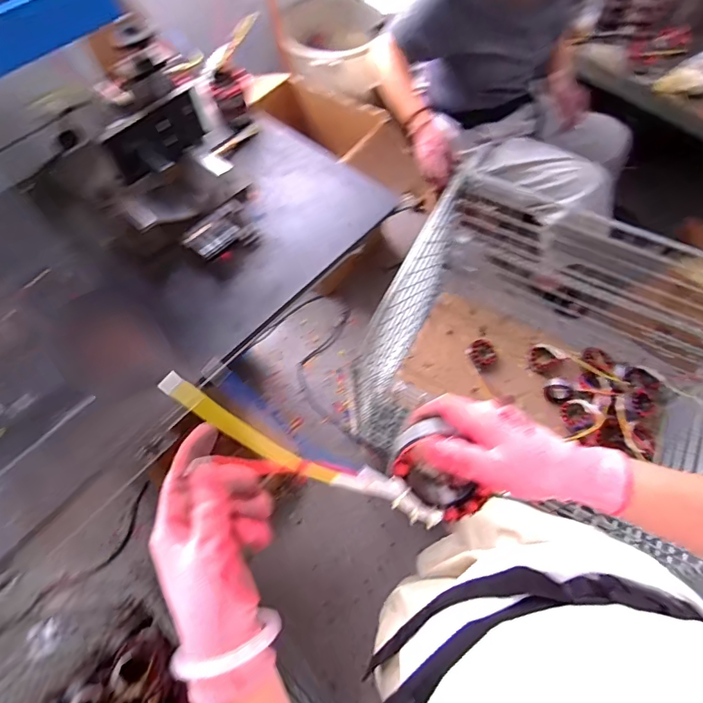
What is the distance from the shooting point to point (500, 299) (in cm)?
142.6

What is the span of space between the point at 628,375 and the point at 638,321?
0.15 m

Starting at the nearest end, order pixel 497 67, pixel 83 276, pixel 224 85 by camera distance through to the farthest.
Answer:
pixel 83 276 → pixel 224 85 → pixel 497 67

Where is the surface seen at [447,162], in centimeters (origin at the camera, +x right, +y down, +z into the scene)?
(23.1, -45.1, 106.5)

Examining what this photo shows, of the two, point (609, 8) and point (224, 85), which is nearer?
point (224, 85)

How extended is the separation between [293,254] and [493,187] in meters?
0.61

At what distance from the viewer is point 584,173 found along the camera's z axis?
1291mm

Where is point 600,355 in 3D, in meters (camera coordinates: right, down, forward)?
(0.713, 0.012, 1.261)

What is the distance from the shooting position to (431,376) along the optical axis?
137.7 centimetres

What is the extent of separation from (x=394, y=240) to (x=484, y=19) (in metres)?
0.80

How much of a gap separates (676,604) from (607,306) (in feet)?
3.34

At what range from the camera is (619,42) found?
1.40 meters

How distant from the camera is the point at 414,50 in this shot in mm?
1142

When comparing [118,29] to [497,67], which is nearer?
[118,29]

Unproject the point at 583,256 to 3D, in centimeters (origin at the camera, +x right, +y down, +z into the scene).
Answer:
(59.4, -24.2, 113.3)

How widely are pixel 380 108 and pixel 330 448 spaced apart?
1.04 meters

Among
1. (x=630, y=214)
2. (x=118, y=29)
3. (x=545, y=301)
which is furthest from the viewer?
(x=630, y=214)

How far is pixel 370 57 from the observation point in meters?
1.11

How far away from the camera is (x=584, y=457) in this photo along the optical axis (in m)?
0.34

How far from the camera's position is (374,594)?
4.035 feet

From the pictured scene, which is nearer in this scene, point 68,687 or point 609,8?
point 68,687

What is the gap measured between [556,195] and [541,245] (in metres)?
0.30

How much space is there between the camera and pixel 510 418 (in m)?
0.35
